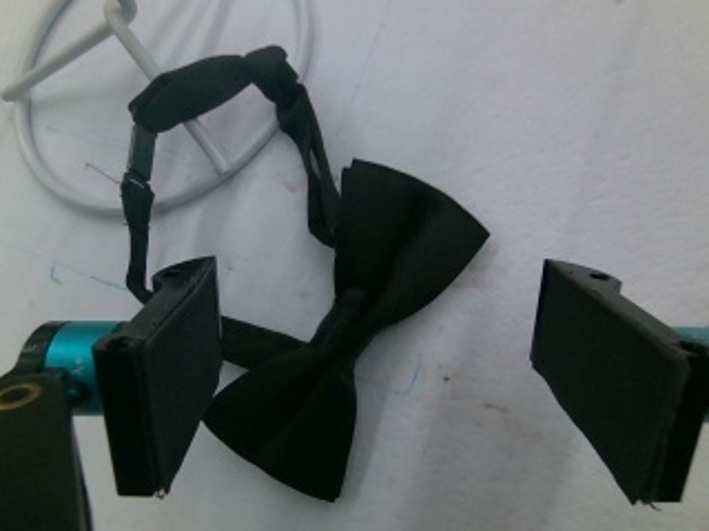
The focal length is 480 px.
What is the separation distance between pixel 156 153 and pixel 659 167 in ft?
0.572

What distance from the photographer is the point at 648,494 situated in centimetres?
7.1

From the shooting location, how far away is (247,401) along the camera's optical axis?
0.142m

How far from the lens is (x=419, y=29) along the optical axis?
175 mm

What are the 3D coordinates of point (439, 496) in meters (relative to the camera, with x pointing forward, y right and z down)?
(0.139, 0.024, 0.066)

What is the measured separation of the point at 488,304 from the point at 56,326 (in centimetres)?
11.4

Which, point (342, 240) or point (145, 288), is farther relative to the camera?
point (145, 288)

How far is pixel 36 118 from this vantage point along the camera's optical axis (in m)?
0.204

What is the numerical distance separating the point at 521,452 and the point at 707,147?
0.105m

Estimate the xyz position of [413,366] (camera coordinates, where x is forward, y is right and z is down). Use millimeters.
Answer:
(148, 18, 31)

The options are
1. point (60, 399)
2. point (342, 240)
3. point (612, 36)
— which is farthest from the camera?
point (612, 36)

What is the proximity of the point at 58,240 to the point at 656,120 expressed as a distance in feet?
0.711

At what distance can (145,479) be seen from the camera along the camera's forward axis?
0.069 meters

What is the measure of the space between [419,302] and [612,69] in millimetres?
98

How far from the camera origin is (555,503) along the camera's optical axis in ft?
0.435

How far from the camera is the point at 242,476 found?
0.494ft

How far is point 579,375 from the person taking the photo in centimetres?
8.8

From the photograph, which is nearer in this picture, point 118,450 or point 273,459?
point 118,450

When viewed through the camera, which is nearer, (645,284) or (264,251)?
(645,284)

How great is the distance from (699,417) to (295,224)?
125mm

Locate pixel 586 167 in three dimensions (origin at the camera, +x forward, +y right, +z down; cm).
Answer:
(15.2, 7.1, -3.1)

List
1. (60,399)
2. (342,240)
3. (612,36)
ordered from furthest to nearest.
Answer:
(612,36) > (342,240) > (60,399)

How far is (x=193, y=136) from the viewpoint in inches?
6.84
